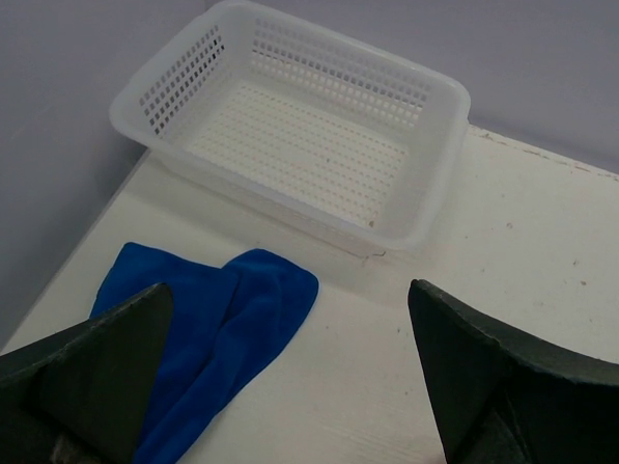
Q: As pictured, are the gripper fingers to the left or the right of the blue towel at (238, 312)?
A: right
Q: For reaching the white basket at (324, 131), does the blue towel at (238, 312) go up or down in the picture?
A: up
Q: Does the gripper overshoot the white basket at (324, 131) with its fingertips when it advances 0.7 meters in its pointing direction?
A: yes
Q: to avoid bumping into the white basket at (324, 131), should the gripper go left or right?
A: left
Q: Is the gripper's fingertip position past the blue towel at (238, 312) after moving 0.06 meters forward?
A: no
